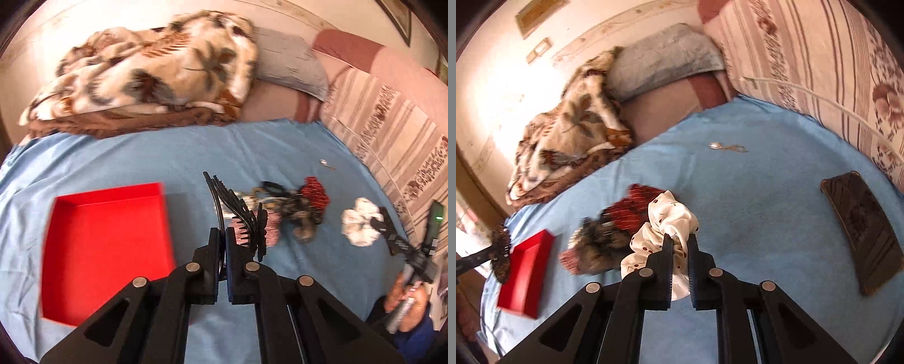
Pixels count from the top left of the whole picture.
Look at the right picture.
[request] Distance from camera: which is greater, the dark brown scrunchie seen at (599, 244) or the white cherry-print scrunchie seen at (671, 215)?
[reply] Looks like the dark brown scrunchie.
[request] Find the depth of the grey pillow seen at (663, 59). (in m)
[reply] It's roughly 0.408 meters from the lens.
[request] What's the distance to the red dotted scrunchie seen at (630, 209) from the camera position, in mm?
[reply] Depth: 230 millimeters.
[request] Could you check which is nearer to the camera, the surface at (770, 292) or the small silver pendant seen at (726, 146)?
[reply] It looks like the surface at (770, 292) is nearer.
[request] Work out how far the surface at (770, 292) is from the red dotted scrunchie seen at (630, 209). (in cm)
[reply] They're about 20.3 centimeters apart.
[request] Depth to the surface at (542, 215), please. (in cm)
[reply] Close to 49.0 centimeters.
